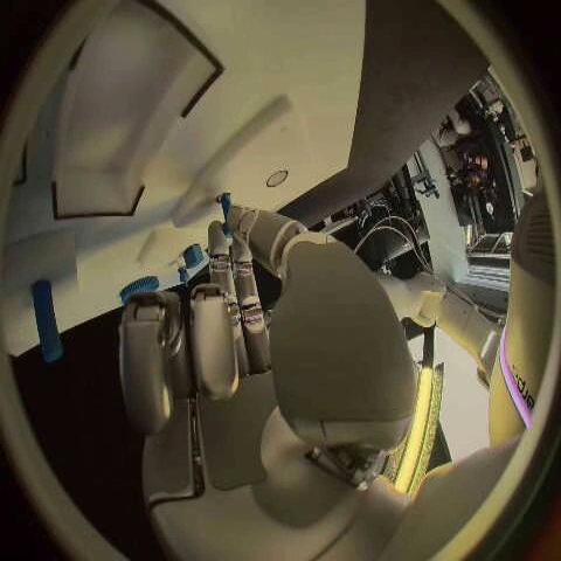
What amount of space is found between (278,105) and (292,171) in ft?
0.24

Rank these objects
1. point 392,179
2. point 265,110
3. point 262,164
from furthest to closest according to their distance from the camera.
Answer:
point 392,179 > point 262,164 > point 265,110

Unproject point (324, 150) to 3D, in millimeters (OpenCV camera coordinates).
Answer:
(47, -101, 129)

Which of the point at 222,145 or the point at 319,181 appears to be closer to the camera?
the point at 222,145

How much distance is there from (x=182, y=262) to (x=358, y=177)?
0.33 metres

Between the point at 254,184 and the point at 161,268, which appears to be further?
the point at 161,268

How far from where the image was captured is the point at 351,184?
27.9cm

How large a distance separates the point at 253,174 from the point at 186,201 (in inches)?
2.07

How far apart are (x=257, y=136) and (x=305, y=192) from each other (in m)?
0.15

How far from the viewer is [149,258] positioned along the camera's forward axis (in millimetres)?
134

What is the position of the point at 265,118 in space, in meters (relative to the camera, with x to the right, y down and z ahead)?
(-0.006, -0.072, 0.070)

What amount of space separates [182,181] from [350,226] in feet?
4.82

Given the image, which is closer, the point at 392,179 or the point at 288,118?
the point at 288,118

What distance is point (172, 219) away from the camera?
0.347 ft

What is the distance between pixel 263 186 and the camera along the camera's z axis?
134 mm

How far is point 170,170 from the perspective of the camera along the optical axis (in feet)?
0.21

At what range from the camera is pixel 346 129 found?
0.11 meters

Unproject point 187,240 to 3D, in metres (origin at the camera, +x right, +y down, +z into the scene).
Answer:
(-0.094, -0.033, 0.148)

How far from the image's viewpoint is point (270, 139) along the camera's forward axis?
0.286 feet

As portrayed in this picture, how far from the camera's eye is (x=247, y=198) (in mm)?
139

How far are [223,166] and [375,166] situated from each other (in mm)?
288

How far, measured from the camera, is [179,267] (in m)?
0.20

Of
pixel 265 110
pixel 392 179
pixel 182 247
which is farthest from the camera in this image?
pixel 392 179
